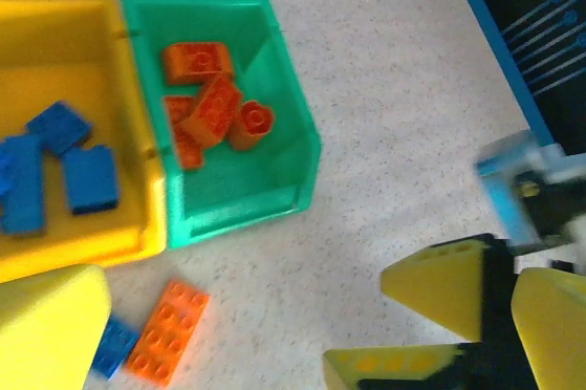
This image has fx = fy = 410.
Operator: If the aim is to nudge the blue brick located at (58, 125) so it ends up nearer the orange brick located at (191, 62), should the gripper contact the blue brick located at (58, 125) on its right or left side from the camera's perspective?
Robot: left
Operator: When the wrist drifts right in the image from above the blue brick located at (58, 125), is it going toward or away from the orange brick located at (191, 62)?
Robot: toward
